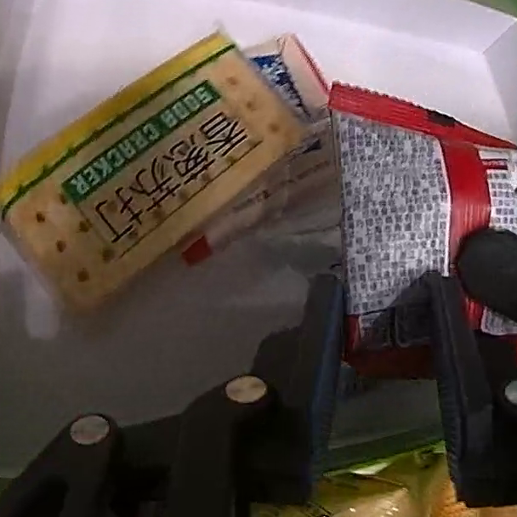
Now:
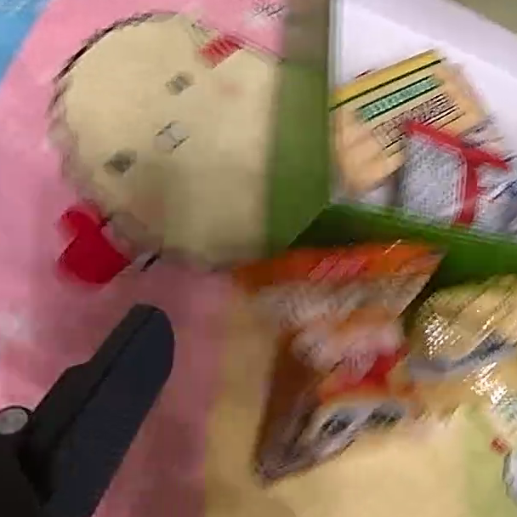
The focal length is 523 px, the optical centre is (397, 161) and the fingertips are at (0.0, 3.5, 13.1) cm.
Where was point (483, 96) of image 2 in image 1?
[322, 84]
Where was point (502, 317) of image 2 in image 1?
out of view
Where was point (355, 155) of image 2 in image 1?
[57, 270]
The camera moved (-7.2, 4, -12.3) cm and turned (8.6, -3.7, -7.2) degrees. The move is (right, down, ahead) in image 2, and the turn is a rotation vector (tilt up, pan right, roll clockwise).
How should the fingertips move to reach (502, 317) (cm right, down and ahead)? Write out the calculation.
Match in image 1: out of view, so can't triangulate
Estimated depth ≈ 21.2 cm
Right of the camera ≈ 4.5 cm
Down from the camera ≈ 6.6 cm
From the fingertips = (right, down, depth) − fingertips = (4.5, 6.6, 21.2) − (0.0, 3.5, 13.1) = (4.5, 3.1, 8.1) cm
Would the fingertips close on that exact spot? no
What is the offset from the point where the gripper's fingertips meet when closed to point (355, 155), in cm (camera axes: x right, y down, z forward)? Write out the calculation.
Match in image 1: (57, 270)
Lens distortion: too large to triangulate
Estimated depth ≈ 25.2 cm
Right of the camera = (x − centre x) × depth ÷ focal length = (355 − 397) × 25.2 ÷ 523 = -2.0 cm
Down from the camera = (y − centre y) × depth ÷ focal length = (155 − 161) × 25.2 ÷ 523 = -0.3 cm
From the fingertips = (right, down, depth) − fingertips = (-2.0, -0.3, 25.2) − (0.0, 3.5, 13.1) = (-2.0, -3.8, 12.1) cm
Would the fingertips close on that exact spot? no
